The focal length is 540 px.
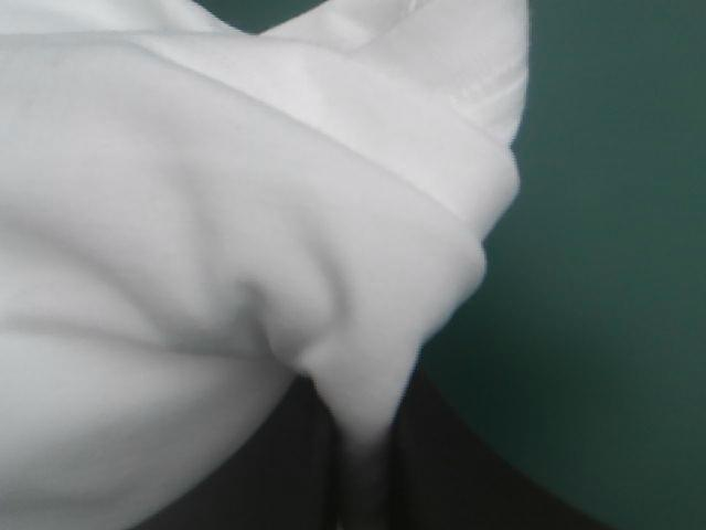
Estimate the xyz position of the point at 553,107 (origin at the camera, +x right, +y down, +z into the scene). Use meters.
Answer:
(0.056, -0.036, 0.151)

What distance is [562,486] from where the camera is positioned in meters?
0.15

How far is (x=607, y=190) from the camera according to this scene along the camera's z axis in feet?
0.49

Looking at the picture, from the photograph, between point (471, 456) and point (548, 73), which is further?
point (548, 73)

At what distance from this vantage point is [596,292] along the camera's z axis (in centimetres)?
14.9

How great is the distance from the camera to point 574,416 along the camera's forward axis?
150mm

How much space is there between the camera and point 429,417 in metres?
0.09

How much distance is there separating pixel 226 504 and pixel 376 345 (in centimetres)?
3.4

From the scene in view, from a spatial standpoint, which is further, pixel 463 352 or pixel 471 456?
pixel 463 352

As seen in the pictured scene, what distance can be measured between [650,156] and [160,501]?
14.2cm

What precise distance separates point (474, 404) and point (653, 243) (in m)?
0.07

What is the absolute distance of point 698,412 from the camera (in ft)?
0.47

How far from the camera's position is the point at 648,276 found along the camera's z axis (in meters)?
0.15

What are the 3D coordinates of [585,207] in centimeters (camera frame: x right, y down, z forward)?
(6.4, -0.9, 15.0)

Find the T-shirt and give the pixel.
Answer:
(222, 220)

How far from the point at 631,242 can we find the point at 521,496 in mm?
103

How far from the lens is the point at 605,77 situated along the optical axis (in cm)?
14.9

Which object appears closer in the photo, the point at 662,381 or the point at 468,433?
the point at 468,433

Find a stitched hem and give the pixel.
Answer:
[487,94]
